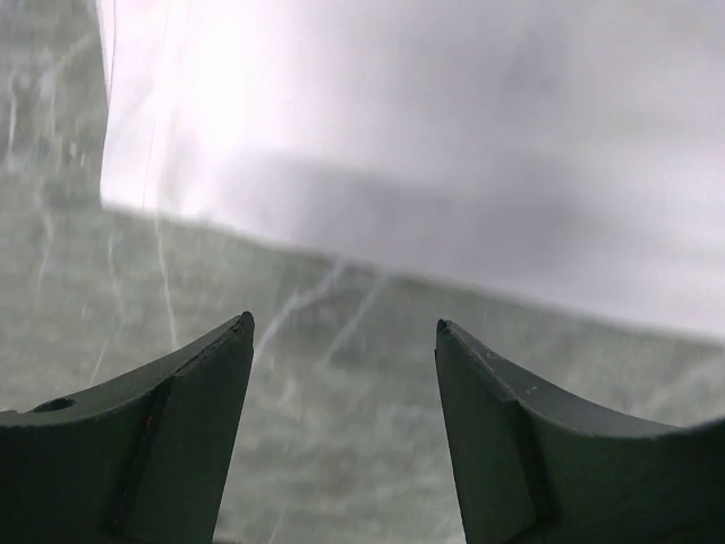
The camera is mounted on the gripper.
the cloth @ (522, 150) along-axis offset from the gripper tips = 6 cm
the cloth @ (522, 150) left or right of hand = right
